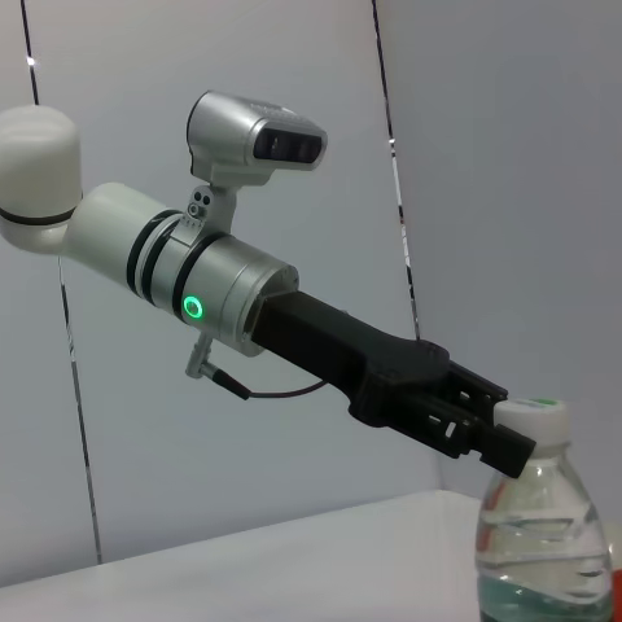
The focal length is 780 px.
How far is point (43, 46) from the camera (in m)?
0.824
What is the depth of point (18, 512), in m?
0.814
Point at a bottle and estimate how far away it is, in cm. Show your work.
Position in the image: (544, 544)
Opposite edges: (480, 510), (596, 510)
Size in pixels = 596 - 480 = 116 px
Real size ~ 5.2 cm
Distance = focal length * real size / size in pixels = 780 * 5.2 / 116 = 35.0 cm
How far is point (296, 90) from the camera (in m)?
0.900
